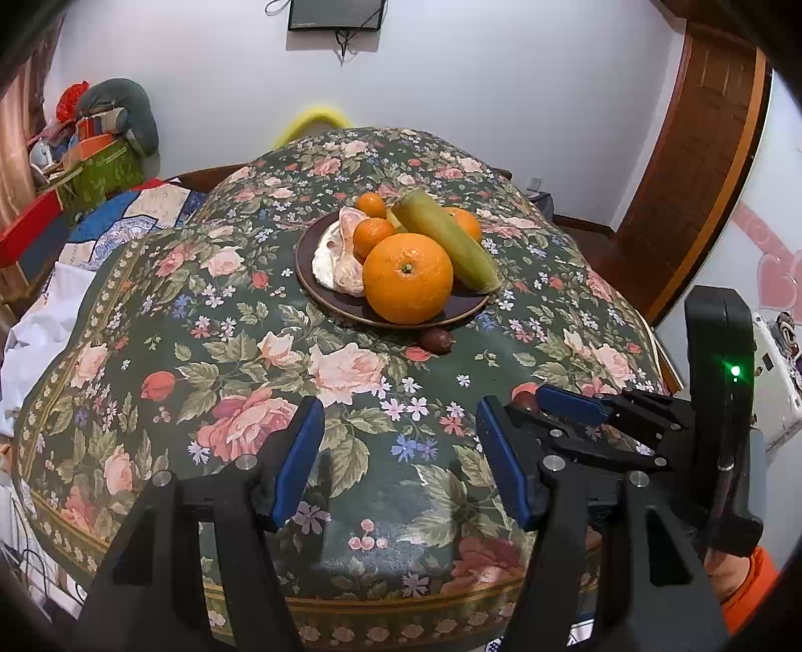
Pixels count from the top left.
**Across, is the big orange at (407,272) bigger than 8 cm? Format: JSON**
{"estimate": false}

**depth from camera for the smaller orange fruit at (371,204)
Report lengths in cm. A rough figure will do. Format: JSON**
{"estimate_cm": 29}

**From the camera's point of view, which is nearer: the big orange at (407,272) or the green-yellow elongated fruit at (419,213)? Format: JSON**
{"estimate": "big orange"}

